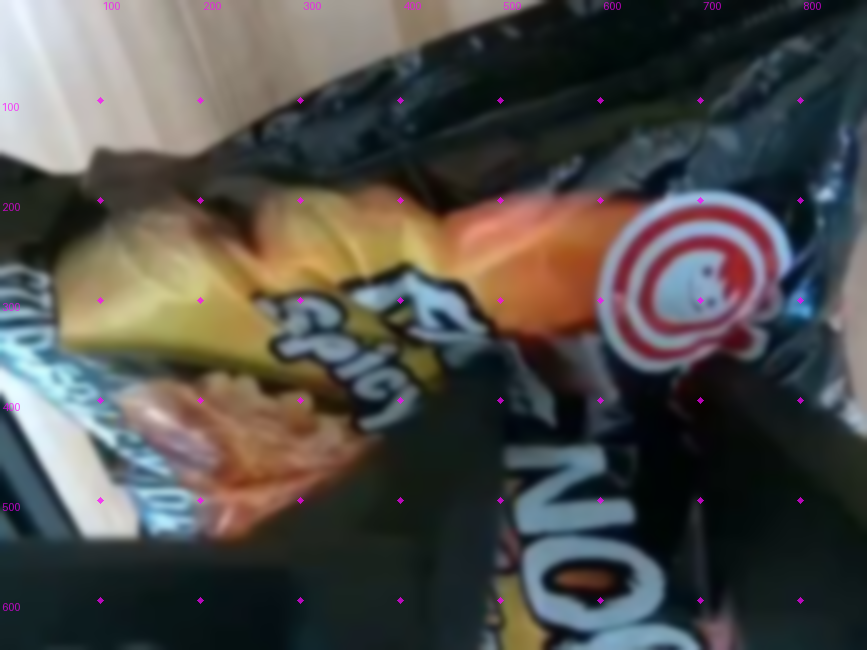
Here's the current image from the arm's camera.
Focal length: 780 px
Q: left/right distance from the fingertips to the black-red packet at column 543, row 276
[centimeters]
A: Left by 0.9 cm.
